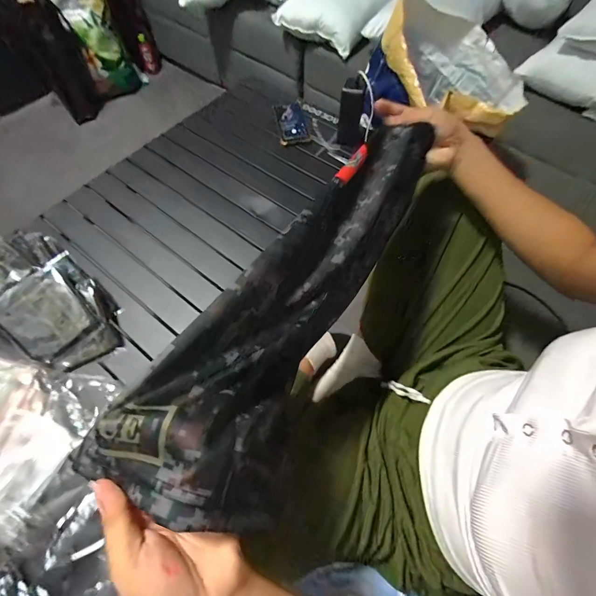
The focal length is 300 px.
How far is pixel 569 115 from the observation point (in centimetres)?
83.5

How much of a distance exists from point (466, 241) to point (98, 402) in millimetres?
622

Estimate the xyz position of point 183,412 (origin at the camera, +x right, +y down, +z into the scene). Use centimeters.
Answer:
(-7.7, 7.7, 20.0)

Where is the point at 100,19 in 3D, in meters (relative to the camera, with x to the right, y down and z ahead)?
(-0.882, -1.240, 1.322)

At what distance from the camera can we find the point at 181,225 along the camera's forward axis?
65.2cm

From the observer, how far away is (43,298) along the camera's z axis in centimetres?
50.1

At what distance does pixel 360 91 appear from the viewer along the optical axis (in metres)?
0.640

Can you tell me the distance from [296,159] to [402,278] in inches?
16.35

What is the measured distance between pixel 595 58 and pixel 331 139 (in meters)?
0.702

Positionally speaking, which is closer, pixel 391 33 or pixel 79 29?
pixel 391 33

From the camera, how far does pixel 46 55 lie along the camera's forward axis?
1340mm

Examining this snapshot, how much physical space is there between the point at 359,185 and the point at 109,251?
54.9cm

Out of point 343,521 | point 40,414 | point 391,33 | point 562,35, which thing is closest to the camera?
point 343,521

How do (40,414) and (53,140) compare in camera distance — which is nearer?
(40,414)

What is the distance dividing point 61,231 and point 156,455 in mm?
667

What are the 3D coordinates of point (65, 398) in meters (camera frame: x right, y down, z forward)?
(-0.375, 0.161, 0.479)

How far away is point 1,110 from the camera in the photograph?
58.14 inches

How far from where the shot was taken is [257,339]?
0.900 feet

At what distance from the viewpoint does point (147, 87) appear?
159.7cm

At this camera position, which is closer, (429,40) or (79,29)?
(429,40)

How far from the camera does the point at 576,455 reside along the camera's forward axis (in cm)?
18.8

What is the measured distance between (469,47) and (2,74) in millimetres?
1953

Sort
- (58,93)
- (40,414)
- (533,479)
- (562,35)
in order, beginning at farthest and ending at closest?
1. (58,93)
2. (562,35)
3. (40,414)
4. (533,479)
